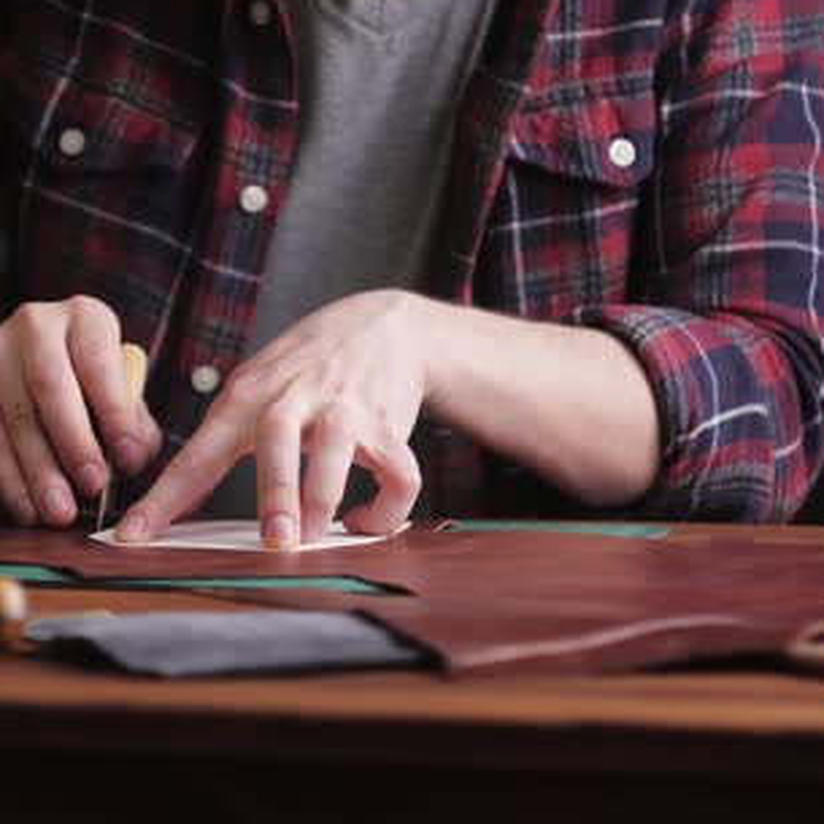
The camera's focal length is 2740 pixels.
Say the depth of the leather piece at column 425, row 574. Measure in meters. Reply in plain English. The leather piece at column 425, row 574 sits about 1.41 m away.
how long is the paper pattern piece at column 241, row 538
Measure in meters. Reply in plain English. I make the paper pattern piece at column 241, row 538 about 0.19 m.
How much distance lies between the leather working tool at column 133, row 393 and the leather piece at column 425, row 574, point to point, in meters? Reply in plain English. It's about 0.32 m.
